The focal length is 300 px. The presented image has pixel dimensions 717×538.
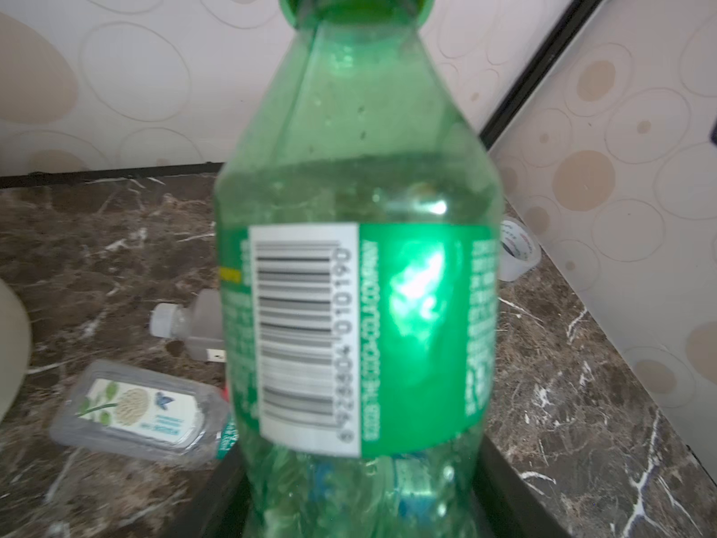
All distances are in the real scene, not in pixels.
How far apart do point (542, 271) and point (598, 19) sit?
0.400m

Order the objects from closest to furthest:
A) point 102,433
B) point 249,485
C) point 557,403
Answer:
point 249,485 < point 102,433 < point 557,403

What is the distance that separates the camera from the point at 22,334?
0.265m

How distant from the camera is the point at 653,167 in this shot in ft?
1.564

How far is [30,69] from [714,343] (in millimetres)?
940

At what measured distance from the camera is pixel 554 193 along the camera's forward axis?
612mm

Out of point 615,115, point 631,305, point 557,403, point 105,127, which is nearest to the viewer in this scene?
point 105,127

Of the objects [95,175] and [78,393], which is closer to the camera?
[78,393]

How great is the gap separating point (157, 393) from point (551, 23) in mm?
760

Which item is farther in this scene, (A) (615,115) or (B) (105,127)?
(A) (615,115)

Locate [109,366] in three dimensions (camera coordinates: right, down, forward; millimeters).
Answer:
(-198, 72, 240)

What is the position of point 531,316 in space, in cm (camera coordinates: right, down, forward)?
(28.0, 7.1, 48.4)

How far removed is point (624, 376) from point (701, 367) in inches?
4.75

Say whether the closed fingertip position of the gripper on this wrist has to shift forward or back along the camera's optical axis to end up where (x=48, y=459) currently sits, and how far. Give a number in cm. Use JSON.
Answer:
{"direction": "forward", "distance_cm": 15.0}

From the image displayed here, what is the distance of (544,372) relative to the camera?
0.437 meters

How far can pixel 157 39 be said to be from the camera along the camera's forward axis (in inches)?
12.92

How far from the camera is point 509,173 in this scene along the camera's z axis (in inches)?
26.98

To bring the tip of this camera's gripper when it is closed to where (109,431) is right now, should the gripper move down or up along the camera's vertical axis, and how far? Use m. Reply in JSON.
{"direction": "down", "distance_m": 0.059}

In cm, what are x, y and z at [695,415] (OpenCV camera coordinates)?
(56.0, 22.7, 49.3)

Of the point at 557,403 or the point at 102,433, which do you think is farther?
the point at 557,403

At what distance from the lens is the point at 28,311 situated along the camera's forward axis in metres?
0.287

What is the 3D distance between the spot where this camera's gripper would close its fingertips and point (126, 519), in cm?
27.2

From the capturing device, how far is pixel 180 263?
1.159 feet

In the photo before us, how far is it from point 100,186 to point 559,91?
759mm

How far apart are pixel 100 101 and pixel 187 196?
0.418 ft

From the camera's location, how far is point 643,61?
0.461m

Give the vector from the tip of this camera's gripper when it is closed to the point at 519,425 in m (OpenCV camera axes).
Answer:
(0.206, 0.137, 0.289)
